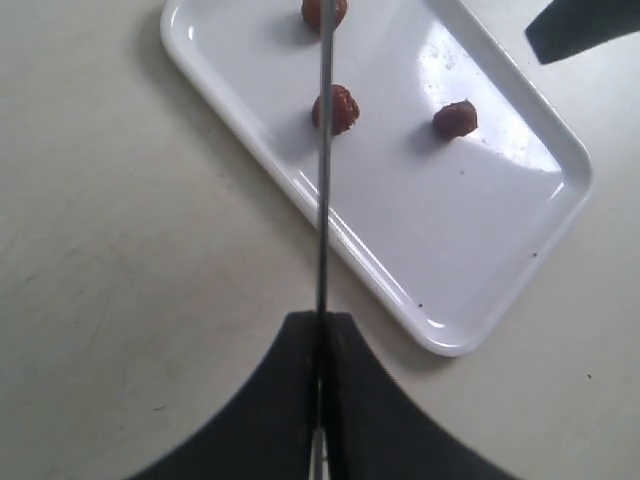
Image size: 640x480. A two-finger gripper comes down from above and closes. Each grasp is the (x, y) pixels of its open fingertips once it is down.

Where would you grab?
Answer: [[428, 98], [468, 155]]

